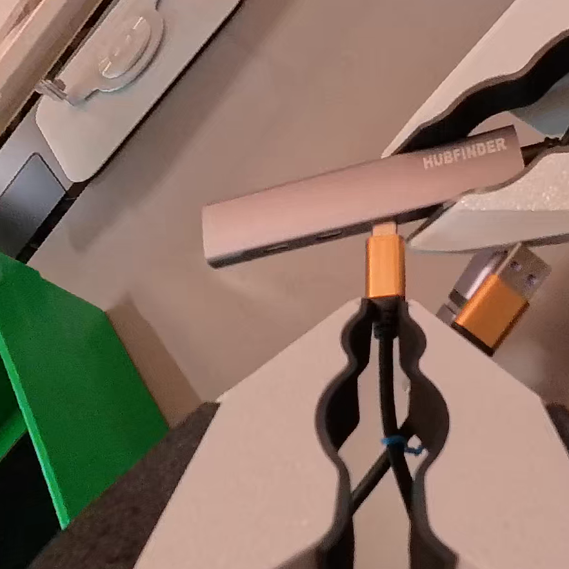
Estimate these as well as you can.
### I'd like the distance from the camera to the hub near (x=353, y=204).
6.5 in from the camera.

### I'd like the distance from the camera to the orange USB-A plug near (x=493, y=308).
5.4 in from the camera.

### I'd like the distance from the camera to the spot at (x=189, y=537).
2.8 in from the camera.

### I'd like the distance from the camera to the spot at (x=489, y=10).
12.2 in from the camera.

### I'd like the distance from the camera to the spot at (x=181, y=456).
3.4 in from the camera.

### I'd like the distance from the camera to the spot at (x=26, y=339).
11.1 in from the camera.

